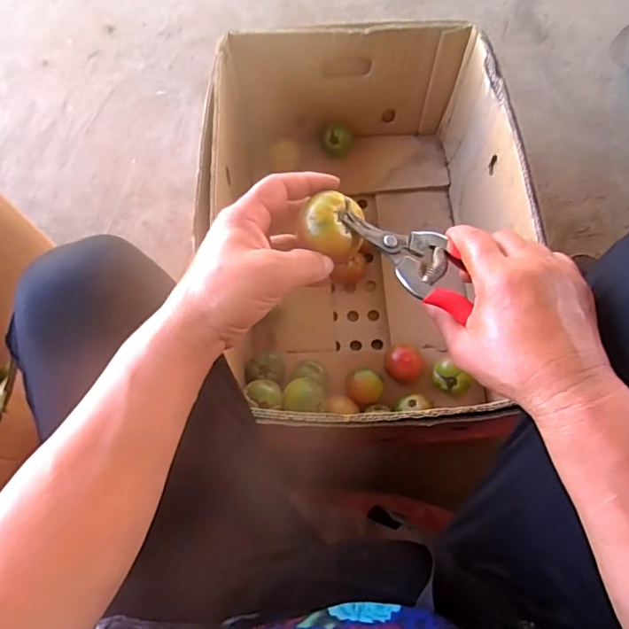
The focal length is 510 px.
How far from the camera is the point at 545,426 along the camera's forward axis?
0.951 feet

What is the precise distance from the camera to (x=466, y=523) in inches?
15.28

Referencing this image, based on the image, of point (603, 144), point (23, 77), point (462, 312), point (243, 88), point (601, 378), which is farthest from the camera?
point (23, 77)

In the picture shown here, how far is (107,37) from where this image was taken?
3.240ft

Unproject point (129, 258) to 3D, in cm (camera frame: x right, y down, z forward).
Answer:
(-13.1, -4.0, 35.9)

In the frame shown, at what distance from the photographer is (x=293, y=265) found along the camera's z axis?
11.80 inches

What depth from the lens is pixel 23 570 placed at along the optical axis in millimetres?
238

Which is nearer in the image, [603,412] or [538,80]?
[603,412]

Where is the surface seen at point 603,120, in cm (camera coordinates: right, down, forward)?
(49.7, -33.3, 86.9)

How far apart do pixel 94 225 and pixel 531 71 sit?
816mm

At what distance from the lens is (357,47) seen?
678 mm

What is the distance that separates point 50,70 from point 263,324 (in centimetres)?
68.2

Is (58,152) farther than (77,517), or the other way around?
(58,152)

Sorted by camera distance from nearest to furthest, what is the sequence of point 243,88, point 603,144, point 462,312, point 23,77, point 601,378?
point 601,378, point 462,312, point 243,88, point 603,144, point 23,77

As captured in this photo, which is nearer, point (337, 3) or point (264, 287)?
point (264, 287)

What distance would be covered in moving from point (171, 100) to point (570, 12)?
2.532ft

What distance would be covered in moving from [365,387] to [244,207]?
0.385m

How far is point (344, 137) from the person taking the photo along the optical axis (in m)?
0.798

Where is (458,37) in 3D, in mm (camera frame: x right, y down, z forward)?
(191, -367, 670)

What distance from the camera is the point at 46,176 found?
2.857ft

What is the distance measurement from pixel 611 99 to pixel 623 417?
2.732 ft

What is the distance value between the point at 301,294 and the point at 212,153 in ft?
0.788

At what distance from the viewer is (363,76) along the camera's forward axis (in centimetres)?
73.4
